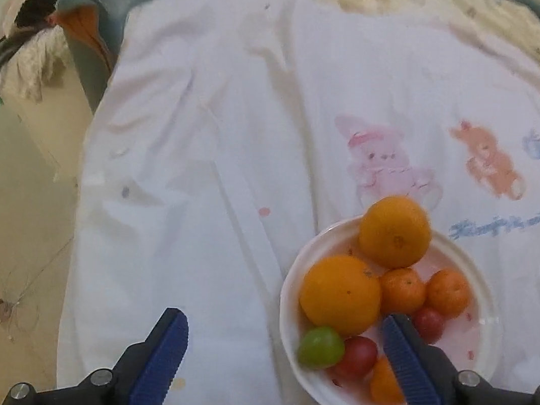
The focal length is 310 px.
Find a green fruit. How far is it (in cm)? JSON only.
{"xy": [320, 350], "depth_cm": 20.3}
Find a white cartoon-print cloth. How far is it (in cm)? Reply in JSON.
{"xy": [252, 120], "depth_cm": 36.1}
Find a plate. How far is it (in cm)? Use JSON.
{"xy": [472, 339], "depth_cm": 23.2}
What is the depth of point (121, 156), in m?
0.303
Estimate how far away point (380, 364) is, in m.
0.203
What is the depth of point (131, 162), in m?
0.288
